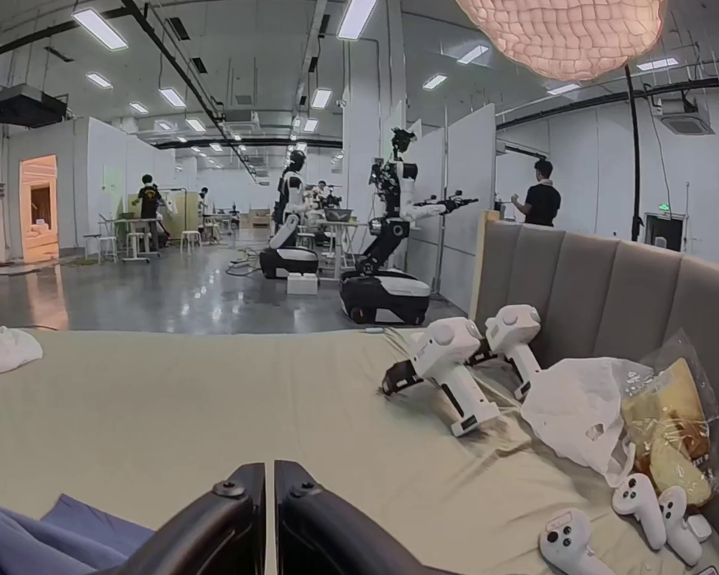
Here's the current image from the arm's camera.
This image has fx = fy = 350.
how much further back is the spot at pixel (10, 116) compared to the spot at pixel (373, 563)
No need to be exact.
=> around 3.6 meters
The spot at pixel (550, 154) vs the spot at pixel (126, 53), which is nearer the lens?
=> the spot at pixel (126, 53)
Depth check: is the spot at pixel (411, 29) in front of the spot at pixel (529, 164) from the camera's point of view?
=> yes
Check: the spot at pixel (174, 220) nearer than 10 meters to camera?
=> yes
